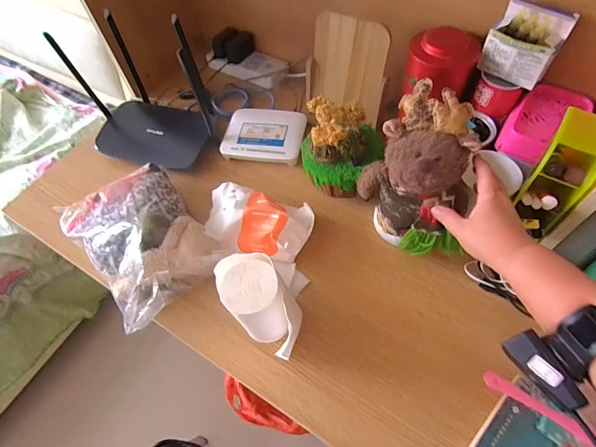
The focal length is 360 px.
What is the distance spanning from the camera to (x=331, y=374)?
1.590 feet

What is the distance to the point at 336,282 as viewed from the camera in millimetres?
550

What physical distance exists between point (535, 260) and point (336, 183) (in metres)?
0.288

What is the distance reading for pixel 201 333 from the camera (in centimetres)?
52.3

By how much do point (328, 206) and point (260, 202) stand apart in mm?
126

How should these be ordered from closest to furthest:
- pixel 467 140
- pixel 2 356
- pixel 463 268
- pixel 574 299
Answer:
pixel 574 299 < pixel 467 140 < pixel 463 268 < pixel 2 356

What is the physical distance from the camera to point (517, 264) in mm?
357

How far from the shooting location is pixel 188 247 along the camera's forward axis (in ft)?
1.669

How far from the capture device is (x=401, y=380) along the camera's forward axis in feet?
1.546

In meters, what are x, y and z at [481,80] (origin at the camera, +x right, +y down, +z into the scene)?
(0.281, -0.218, 0.556)

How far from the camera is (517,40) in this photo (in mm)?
494

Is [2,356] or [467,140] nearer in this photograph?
[467,140]

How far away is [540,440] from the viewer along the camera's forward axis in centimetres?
41.0

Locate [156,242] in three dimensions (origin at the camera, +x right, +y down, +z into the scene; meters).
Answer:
(-0.197, 0.026, 0.508)

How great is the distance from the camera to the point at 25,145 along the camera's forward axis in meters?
1.100

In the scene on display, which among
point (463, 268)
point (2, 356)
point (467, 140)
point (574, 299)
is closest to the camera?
point (574, 299)

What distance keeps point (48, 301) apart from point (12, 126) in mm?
542

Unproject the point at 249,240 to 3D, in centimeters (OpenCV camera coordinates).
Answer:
(-7.4, 2.7, 56.0)

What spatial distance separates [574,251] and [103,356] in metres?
1.440

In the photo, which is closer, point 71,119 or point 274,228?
point 274,228

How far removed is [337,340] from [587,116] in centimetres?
40.6

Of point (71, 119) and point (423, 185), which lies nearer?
point (423, 185)

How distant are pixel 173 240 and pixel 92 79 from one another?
810 mm
